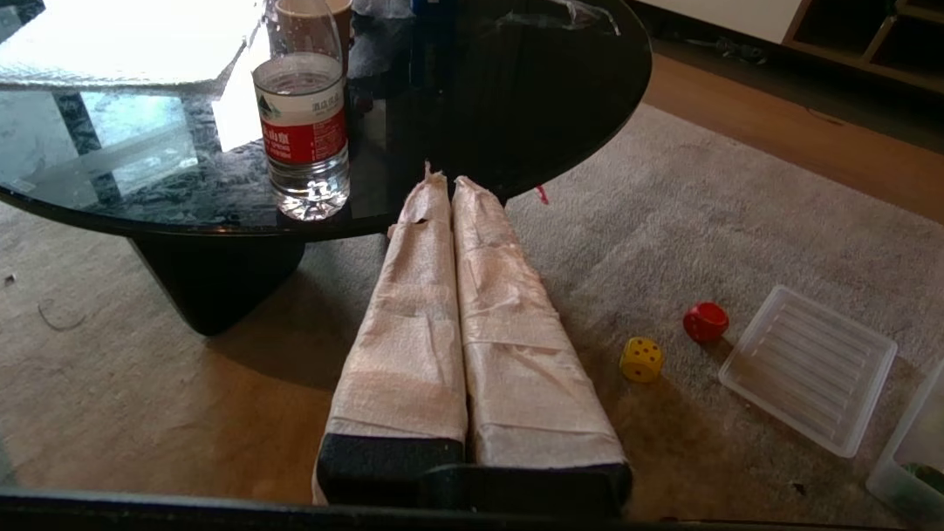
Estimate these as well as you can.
Scanning the photo from its right edge to its left, does the centre come before or after the yellow die at pixel (639,358)?
Answer:
After.
If the camera pans steadily, which direction, left or right, keeps the red die at pixel (706,323) in view the longest?
Answer:
Right.
